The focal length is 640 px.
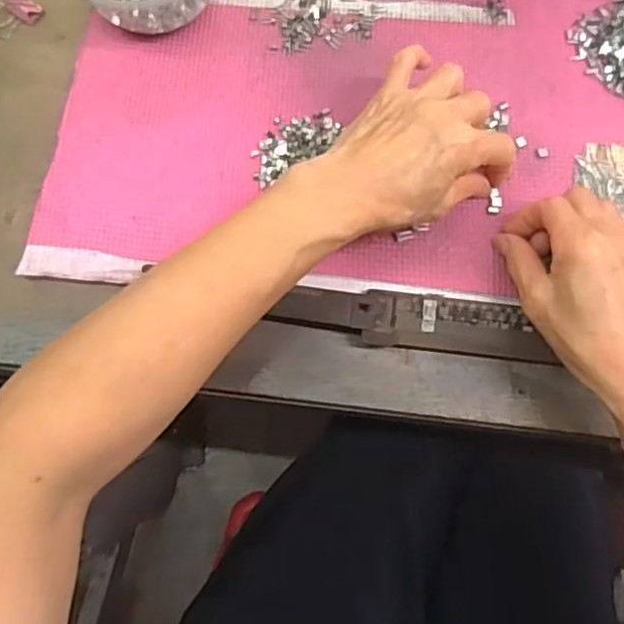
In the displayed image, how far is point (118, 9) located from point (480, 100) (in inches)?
10.15

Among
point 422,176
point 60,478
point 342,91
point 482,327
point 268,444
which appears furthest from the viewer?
point 268,444

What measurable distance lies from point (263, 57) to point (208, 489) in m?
0.778

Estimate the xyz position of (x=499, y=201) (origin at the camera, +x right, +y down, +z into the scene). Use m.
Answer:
(0.126, -0.075, 0.423)

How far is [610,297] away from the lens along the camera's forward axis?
1.121 feet

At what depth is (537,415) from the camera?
41.2 centimetres

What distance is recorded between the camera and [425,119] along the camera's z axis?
0.352 metres

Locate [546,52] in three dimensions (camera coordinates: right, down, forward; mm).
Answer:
(174, -192, 449)

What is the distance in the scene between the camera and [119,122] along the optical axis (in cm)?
43.7

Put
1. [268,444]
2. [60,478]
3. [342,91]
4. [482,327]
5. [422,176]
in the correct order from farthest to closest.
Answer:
1. [268,444]
2. [342,91]
3. [482,327]
4. [422,176]
5. [60,478]

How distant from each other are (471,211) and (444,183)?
73 millimetres

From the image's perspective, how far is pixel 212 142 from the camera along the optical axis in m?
0.434

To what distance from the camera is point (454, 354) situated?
16.10 inches

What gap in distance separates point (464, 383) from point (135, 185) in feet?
0.829

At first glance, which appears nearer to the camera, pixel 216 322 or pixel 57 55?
pixel 216 322

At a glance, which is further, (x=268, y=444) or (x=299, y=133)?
(x=268, y=444)

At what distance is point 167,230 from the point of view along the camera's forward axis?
42.4 centimetres

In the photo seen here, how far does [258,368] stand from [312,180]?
13.5 cm

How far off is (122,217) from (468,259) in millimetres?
230

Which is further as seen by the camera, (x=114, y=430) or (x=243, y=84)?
(x=243, y=84)

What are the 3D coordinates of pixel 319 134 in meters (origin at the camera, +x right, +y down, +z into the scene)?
(0.005, -0.123, 0.429)

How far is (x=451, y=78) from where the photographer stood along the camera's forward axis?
1.250ft

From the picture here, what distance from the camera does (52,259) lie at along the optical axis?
0.415 m
